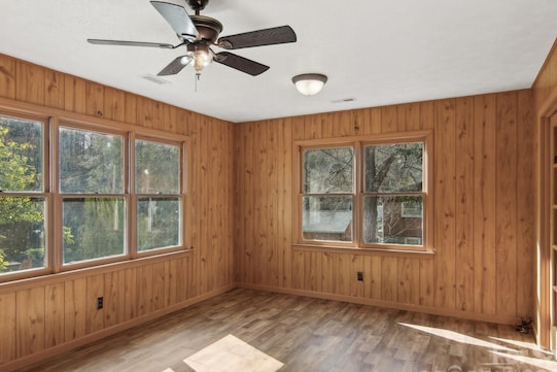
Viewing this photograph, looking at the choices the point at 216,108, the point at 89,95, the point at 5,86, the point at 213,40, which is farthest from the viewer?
the point at 216,108

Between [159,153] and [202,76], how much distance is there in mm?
1404

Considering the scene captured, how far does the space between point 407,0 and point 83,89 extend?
10.2ft

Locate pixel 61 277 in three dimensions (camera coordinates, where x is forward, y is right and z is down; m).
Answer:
(3.44, -2.04, 0.86)

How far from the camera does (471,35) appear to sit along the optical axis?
2820 mm

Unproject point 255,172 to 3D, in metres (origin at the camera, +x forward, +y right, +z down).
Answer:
(5.92, -0.36, -0.21)

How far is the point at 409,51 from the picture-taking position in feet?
10.2

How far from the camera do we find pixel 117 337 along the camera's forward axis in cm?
385

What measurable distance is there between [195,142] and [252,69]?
275 centimetres

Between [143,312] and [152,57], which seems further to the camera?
[143,312]

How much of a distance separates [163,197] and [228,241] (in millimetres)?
1550

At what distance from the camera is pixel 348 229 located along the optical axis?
5.28m

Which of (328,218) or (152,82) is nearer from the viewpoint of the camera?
(152,82)

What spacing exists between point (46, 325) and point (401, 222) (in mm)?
4111

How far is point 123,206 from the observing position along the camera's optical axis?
165 inches

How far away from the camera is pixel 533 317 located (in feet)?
13.3

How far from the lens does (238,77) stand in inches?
148

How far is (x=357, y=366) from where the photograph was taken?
3238 millimetres

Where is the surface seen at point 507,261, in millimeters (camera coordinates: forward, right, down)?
(4314, 2603, 857)

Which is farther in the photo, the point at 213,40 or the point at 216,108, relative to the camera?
the point at 216,108

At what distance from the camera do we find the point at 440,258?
4.64 meters

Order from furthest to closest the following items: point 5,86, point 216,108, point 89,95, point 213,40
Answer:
point 216,108
point 89,95
point 5,86
point 213,40

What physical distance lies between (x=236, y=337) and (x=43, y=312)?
5.98ft
